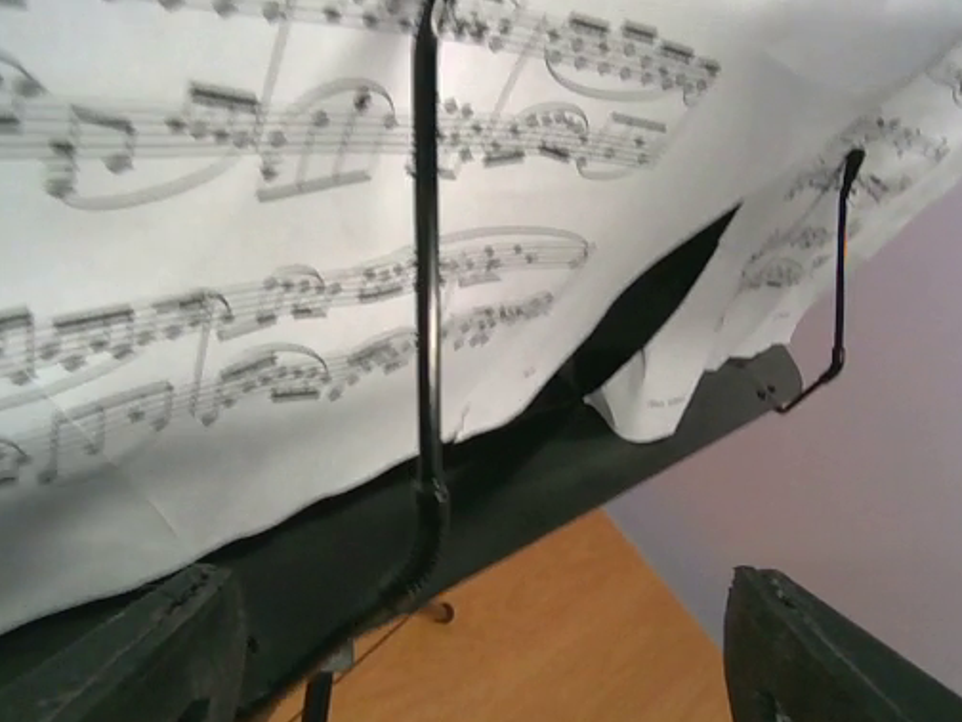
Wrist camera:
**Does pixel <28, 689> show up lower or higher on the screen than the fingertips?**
In the picture, pixel <28, 689> appears lower than the fingertips.

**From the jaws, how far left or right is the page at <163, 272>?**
Something like 4.2 centimeters to the left.

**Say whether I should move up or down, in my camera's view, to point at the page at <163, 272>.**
That's a move up.

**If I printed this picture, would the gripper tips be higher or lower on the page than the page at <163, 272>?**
In the picture, the gripper tips appear lower than the page at <163, 272>.

